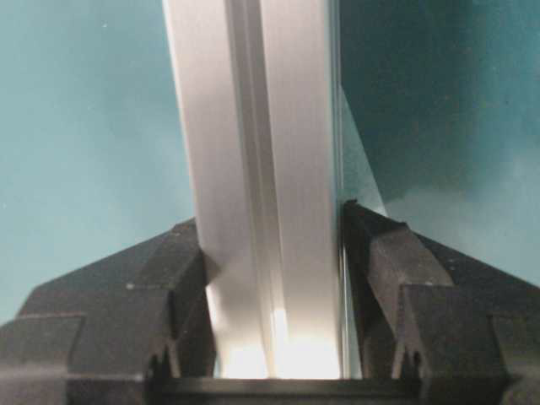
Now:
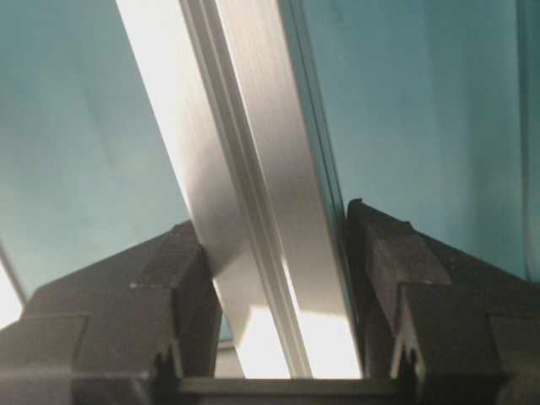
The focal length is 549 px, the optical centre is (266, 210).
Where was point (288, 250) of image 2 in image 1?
moved
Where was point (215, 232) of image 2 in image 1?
moved
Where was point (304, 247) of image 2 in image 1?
moved
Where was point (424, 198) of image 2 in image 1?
out of view
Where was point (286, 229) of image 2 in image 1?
moved
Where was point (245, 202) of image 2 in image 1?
moved
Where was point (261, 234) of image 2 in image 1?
moved
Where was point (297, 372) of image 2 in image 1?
out of view
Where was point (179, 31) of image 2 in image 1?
out of view
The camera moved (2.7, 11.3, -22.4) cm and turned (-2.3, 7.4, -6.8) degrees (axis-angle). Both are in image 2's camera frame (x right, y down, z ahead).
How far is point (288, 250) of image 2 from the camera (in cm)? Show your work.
Same point in image 1: it moved, so can't triangulate
Depth ~ 12.1 cm
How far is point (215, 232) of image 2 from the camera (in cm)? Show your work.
Same point in image 1: it moved, so can't triangulate
Depth ~ 12.1 cm
